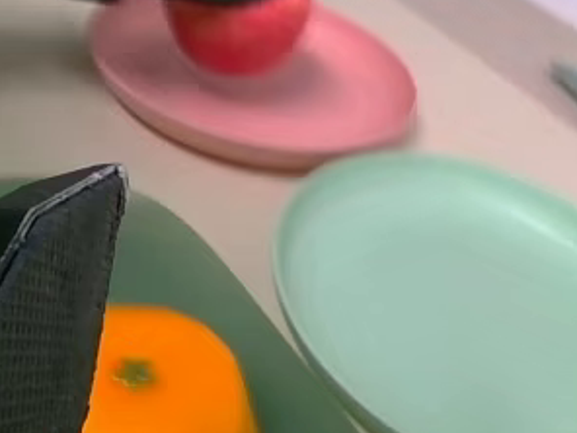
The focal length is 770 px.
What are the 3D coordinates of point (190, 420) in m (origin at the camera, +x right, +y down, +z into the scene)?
(-0.024, 0.051, 0.199)

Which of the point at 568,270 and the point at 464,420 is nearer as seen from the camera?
the point at 464,420

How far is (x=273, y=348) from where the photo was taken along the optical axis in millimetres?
299

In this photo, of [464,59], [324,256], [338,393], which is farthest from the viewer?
[464,59]

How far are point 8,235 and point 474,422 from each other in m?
0.25

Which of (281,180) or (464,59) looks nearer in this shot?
(281,180)

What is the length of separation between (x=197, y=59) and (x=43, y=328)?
341mm

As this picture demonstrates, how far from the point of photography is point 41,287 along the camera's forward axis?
0.08 meters

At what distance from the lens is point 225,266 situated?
329mm

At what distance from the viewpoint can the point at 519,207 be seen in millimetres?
415

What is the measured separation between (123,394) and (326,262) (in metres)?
0.16

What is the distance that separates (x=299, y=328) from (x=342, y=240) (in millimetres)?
73

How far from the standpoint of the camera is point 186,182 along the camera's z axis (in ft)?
1.22

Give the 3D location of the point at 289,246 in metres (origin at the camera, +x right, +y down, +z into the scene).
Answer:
(0.001, 0.013, 0.338)

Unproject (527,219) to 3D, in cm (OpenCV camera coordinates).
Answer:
(12.8, 0.1, 41.1)

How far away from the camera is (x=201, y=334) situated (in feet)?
0.72

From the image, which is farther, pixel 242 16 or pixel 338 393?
pixel 242 16

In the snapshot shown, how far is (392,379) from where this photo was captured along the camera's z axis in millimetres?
299

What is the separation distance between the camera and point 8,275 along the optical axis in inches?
2.73

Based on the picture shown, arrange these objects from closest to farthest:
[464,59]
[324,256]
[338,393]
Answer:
[338,393] < [324,256] < [464,59]

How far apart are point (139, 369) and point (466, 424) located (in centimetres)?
13.8

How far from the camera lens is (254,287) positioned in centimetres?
32.4

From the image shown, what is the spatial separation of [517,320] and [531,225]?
0.258ft
